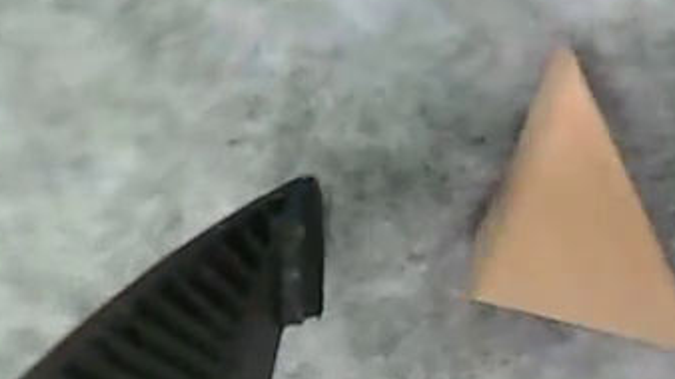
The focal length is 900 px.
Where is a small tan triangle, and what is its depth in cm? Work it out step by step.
Location: (580, 222)
Edges: (471, 273), (638, 197)
Span in the image = √((638 - 471)² + (273 - 197)²) = 183 px
True span ≈ 2.4 cm
Depth = focal length × true span / span in the image = 900 × 2.4 / 183 = 11.8 cm
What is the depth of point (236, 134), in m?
0.12
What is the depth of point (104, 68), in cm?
11.1
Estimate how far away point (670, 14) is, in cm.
11.2
